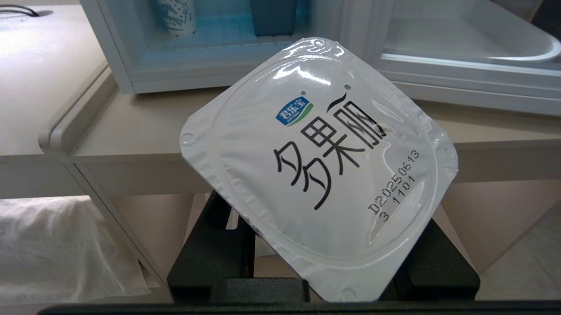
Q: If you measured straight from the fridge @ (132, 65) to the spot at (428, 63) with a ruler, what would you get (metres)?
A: 0.442 metres
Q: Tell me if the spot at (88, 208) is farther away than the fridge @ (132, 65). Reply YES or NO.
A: YES
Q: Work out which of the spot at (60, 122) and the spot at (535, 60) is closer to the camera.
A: The spot at (60, 122)
